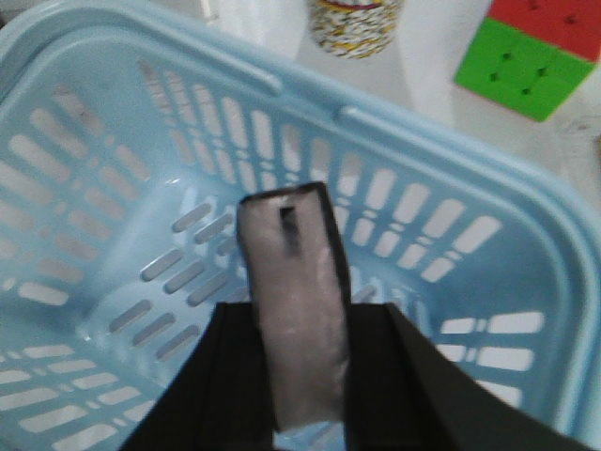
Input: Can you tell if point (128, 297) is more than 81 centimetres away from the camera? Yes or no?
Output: no
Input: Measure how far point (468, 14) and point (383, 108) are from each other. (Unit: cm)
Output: 31 centimetres
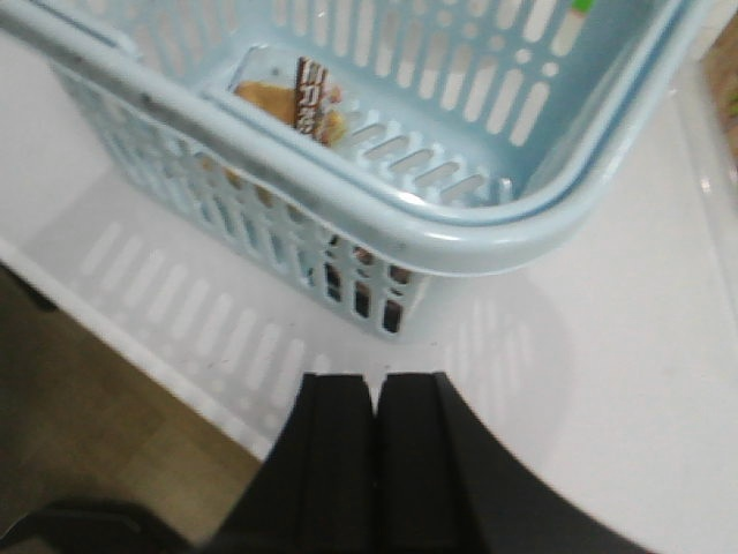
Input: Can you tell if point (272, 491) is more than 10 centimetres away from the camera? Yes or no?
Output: no
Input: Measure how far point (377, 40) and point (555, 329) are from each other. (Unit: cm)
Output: 23 centimetres
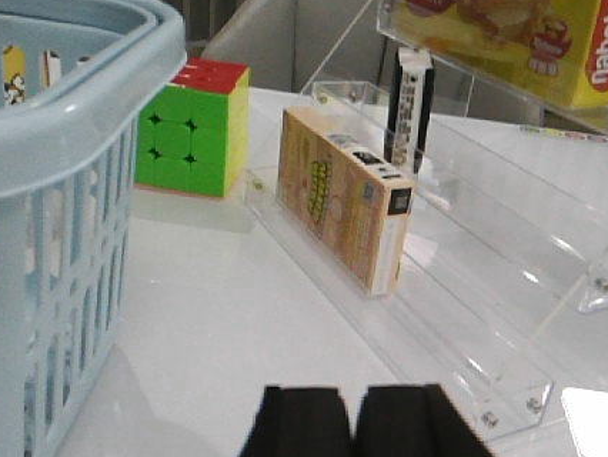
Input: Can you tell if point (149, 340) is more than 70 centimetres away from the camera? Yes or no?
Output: no
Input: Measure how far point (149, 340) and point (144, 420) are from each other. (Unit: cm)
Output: 7 centimetres
